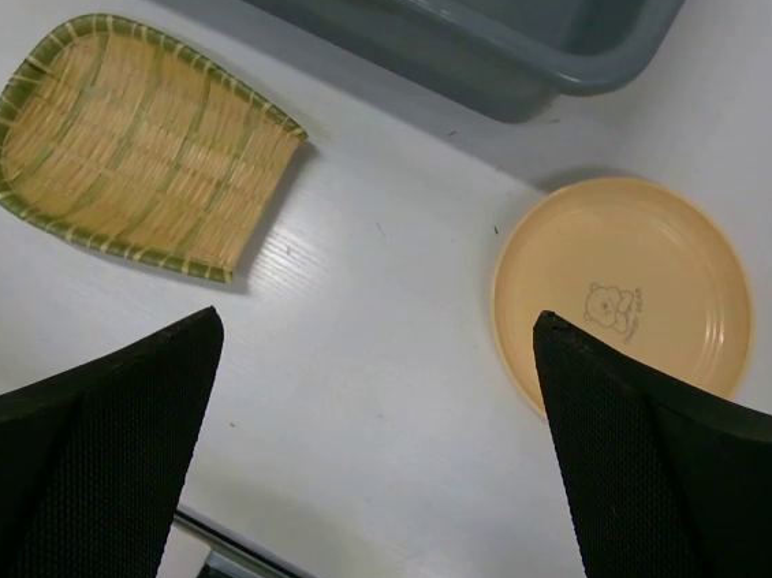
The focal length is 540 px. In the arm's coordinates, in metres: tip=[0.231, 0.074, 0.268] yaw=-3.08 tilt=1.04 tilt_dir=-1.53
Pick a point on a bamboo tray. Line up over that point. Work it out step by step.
Bamboo tray: pixel (126, 145)
Spot straight below the gripper: (378, 335)
Gap right in the image ≈ -0.196 m
Gap up in the image ≈ 0.143 m
Image right, in the arm's axes = (cos(yaw), sin(yaw)) = (cos(-3.08), sin(-3.08)) = (-0.998, -0.062)
Image up, in the arm's axes = (-sin(yaw), cos(yaw)) = (0.062, -0.998)
Move = gap right × image right + gap up × image up = -0.196 × (-0.998, -0.062) + 0.143 × (0.062, -0.998) = (0.204, -0.131) m
Goal = tip + move = (0.231, 0.074) + (0.204, -0.131) = (0.435, -0.057) m
Distance to move = √(0.204² + (-0.131)²) = 0.242 m
Already lined up (within 0.02 m)? 0.242 ≥ 0.02, so no
